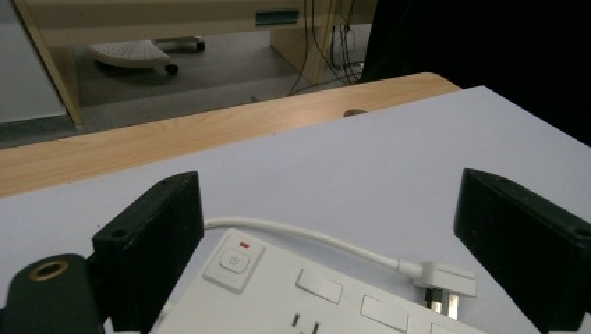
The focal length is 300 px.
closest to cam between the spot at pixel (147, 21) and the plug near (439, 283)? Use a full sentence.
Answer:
The spot at pixel (147, 21) and the plug near (439, 283) differ in depth, and the closer of them is the plug near (439, 283).
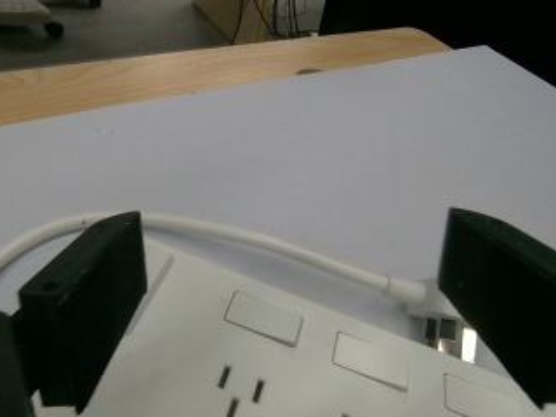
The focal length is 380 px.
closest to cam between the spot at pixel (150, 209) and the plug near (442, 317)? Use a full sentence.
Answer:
The spot at pixel (150, 209) and the plug near (442, 317) differ in depth, and the closer of them is the plug near (442, 317).
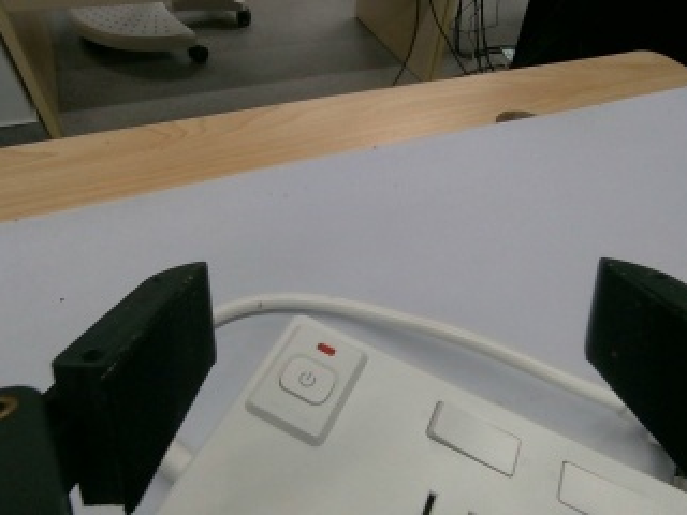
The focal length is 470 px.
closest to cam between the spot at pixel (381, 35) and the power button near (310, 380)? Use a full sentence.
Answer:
The spot at pixel (381, 35) and the power button near (310, 380) differ in depth, and the closer of them is the power button near (310, 380).
